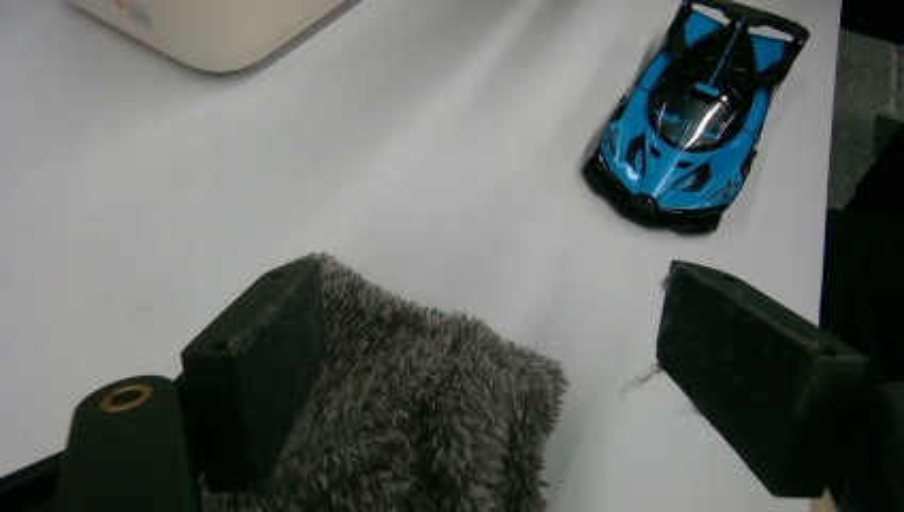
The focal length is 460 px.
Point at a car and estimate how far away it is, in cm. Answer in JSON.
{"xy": [670, 163], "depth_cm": 21.1}
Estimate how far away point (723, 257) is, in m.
0.211
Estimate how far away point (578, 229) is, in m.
0.217
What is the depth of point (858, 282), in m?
0.288
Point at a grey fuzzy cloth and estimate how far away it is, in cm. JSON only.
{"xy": [427, 419], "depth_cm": 13.6}
